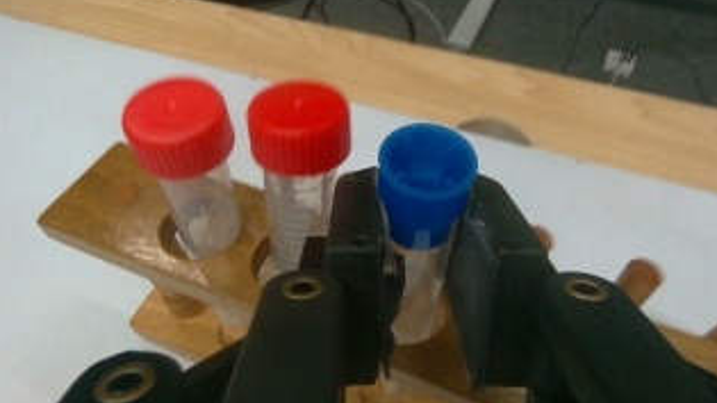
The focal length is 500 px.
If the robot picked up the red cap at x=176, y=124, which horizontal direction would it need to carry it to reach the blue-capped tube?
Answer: right
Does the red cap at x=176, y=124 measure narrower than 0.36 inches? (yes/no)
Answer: no
